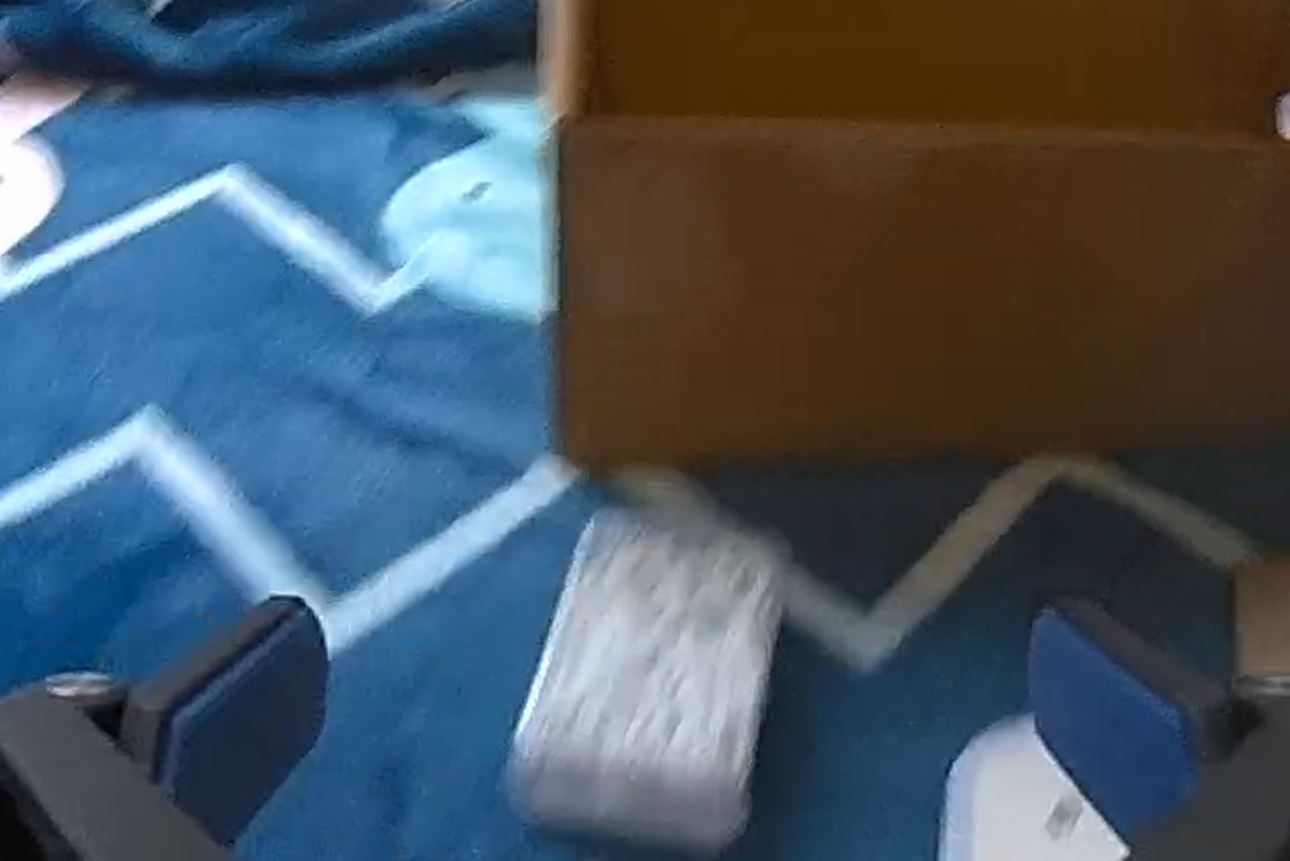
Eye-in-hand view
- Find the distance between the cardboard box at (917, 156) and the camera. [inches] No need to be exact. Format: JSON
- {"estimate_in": 13}
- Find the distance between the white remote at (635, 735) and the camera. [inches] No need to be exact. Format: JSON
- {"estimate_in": 12}
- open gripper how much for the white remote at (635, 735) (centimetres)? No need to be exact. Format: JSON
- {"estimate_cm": 6}
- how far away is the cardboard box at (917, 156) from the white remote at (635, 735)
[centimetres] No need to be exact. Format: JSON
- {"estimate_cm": 16}
